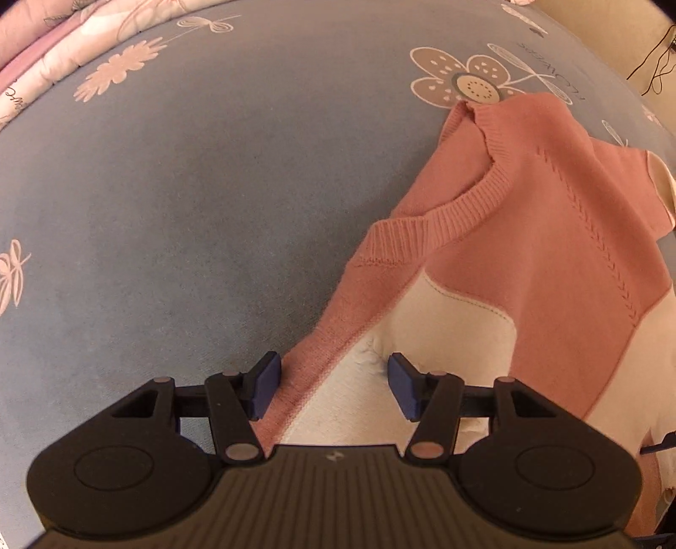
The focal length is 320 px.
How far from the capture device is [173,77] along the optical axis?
260mm

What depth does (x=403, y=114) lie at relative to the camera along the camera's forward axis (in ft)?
0.81

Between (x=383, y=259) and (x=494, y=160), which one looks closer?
(x=383, y=259)

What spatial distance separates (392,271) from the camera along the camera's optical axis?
0.17 meters

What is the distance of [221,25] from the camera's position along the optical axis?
30.3 cm

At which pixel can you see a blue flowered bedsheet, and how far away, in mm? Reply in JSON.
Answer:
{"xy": [168, 210], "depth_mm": 205}

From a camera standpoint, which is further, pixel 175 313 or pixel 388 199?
pixel 388 199

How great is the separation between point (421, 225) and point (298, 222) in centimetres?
8.0

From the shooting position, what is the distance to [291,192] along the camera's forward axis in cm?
21.4

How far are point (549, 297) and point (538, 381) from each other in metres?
0.06

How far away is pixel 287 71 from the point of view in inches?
10.32

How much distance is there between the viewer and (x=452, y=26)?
32.8 centimetres

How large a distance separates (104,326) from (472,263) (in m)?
0.24

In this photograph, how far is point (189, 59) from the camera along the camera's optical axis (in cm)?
27.1

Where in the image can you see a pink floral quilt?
[63, 46]

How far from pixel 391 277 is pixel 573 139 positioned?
23.7 cm

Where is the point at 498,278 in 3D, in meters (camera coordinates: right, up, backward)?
(0.095, 0.003, -0.166)

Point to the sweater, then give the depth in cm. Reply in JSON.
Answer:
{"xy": [549, 220], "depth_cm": 20.5}

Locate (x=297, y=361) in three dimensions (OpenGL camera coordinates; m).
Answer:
(-0.018, -0.038, -0.151)

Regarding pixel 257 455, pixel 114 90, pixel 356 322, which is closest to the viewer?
pixel 257 455
